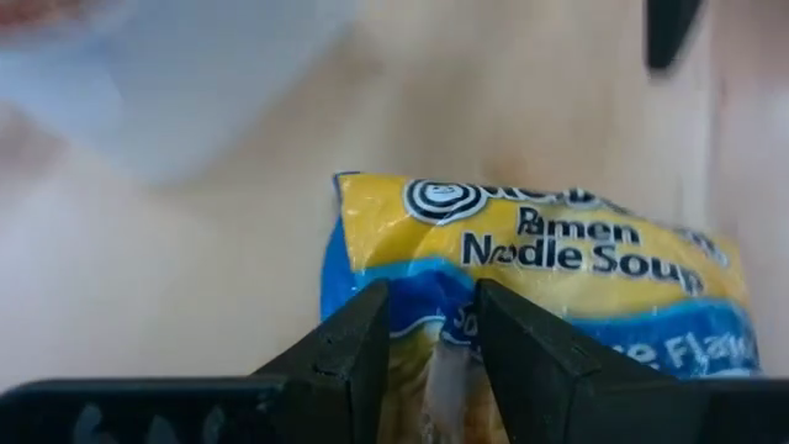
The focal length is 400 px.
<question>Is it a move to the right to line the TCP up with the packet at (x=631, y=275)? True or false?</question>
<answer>True</answer>
